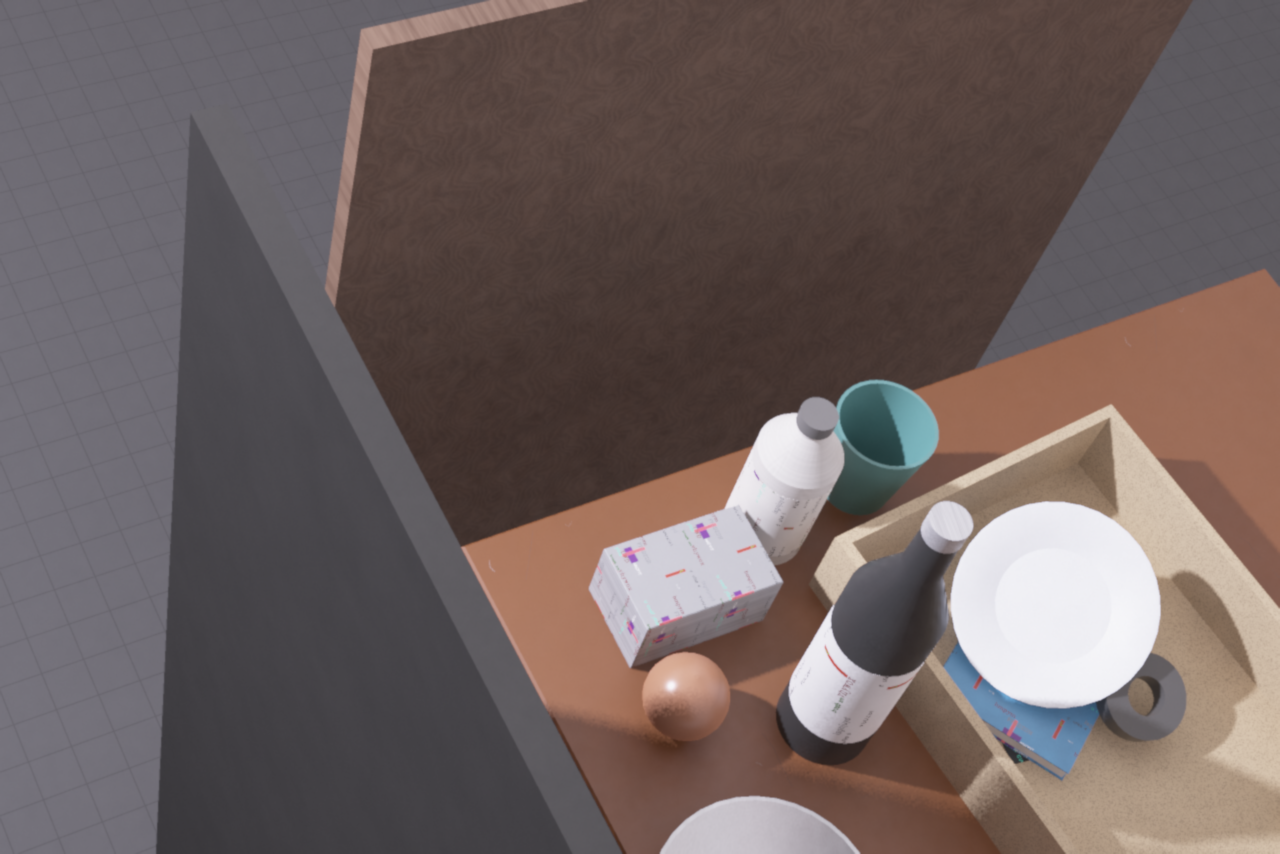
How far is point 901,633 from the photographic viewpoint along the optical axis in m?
1.415

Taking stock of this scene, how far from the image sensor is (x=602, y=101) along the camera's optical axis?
5.352 feet

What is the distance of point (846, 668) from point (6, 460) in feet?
3.899

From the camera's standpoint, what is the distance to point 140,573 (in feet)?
7.349

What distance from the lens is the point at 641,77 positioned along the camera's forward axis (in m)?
1.630

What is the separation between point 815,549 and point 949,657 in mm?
141

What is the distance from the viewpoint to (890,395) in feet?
5.530

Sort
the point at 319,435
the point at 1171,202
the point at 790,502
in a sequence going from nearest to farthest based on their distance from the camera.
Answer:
the point at 319,435 < the point at 790,502 < the point at 1171,202

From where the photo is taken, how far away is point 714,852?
150.6 cm

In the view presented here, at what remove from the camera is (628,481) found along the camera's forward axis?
7.381 feet

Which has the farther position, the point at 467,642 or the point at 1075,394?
the point at 1075,394

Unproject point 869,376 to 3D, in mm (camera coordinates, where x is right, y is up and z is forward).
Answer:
(260, 57, 2332)

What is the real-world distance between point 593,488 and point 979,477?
25.36 inches

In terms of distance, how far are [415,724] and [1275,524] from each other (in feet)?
3.366

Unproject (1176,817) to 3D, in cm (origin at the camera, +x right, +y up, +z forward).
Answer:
(42.0, -30.6, 161.1)

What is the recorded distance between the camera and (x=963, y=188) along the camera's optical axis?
2.061 metres

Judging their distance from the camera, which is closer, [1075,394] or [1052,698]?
[1052,698]

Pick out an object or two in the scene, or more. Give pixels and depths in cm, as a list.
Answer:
- cup (882, 438): 171.9 cm
